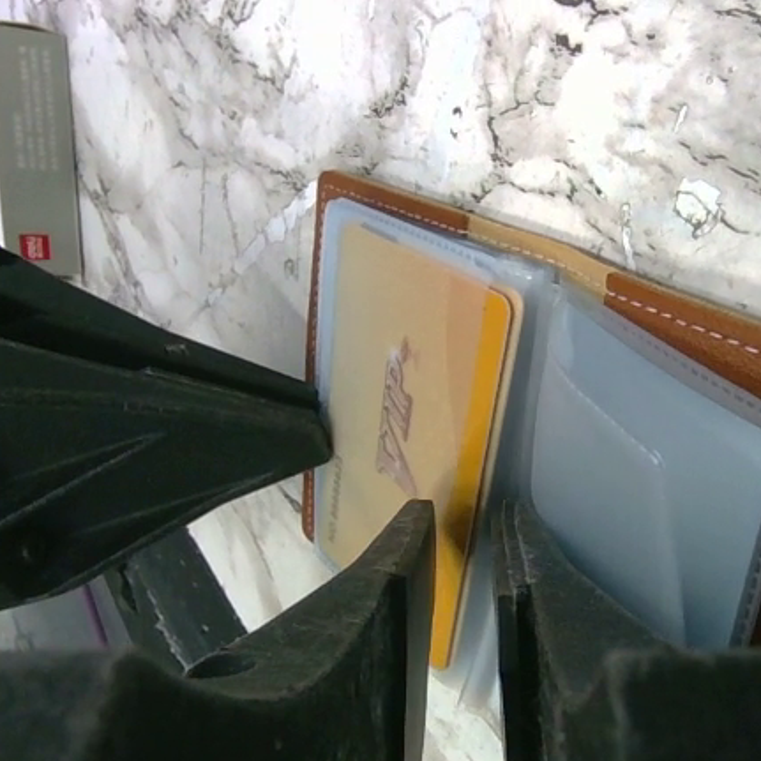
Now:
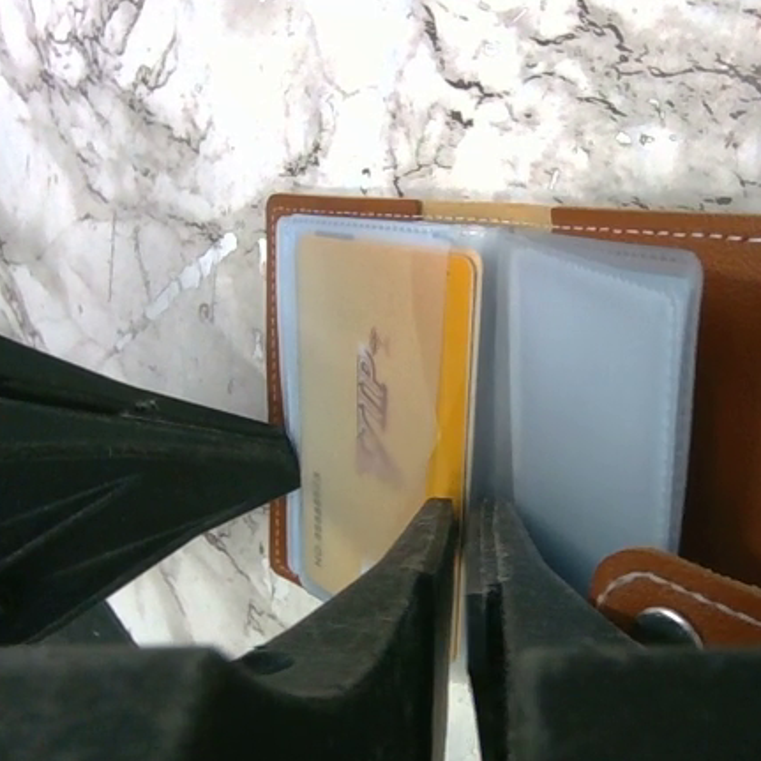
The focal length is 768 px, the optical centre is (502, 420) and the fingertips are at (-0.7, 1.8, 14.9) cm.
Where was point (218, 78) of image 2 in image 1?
[301, 7]
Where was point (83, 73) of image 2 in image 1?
[174, 9]
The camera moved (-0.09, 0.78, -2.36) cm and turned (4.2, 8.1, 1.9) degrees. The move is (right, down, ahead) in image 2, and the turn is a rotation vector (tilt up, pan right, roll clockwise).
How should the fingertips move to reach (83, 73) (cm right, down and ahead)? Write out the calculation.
Same point in image 1: (174, 9)
Lens distortion: small
Without the rotation = (174, 9) rotated by (-4.2, -8.1, -1.9) degrees = (38, 65)
Shift in x = 38 − 83 = -45 px
Pixels from centre = 38 − 502 = -464 px
Depth = (focal length × move right − pixels from centre × move ahead) / shift = (768 × (-0.09) − (-464) × (-2.36)) / (-45) = (-69.12 − 1095.04) / (-45) = -1164.16 / (-45) = 25.9 cm
Right of the camera ≈ -14.3 cm
Down from the camera ≈ -11.9 cm
Offset = (right, down, depth) − fingertips = (-14.3, -11.9, 25.9) − (-0.7, 1.8, 14.9) = (-13.6, -13.7, 11.0) cm
Would closing now pinch that exact spot? no
